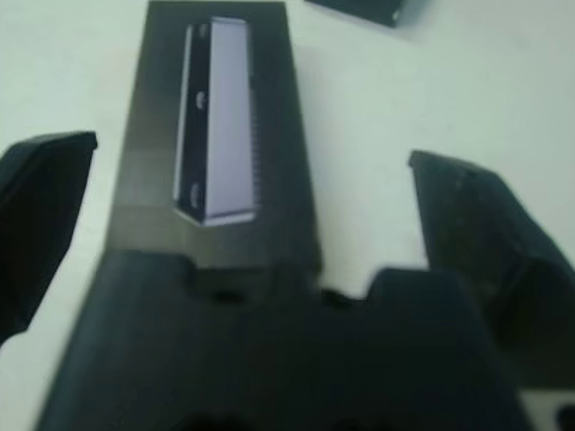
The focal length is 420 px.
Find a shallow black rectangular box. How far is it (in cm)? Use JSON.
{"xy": [145, 223], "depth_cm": 10.4}
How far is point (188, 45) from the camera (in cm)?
14.7
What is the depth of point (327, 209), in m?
0.139
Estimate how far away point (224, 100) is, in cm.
13.1
